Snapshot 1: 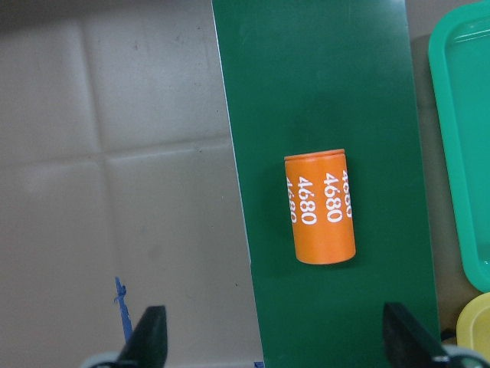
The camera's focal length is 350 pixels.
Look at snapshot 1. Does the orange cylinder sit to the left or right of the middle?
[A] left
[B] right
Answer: B
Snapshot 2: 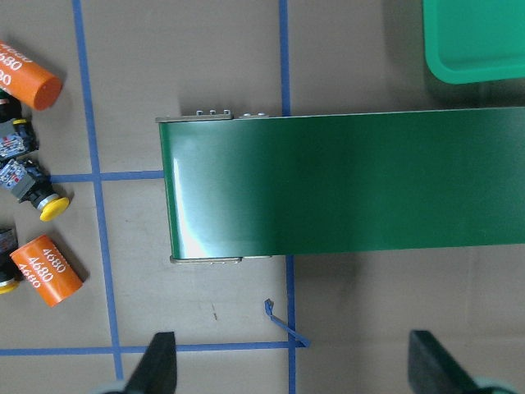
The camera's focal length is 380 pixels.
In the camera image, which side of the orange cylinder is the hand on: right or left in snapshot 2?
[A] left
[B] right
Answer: B
